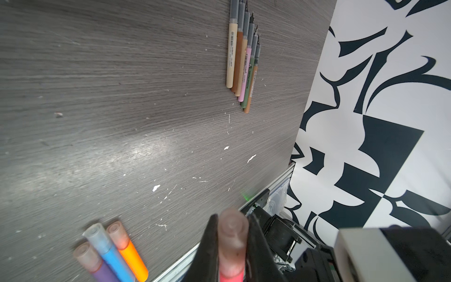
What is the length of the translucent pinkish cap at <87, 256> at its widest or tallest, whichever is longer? about 1.4 in
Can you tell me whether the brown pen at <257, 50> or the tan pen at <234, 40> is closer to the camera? the tan pen
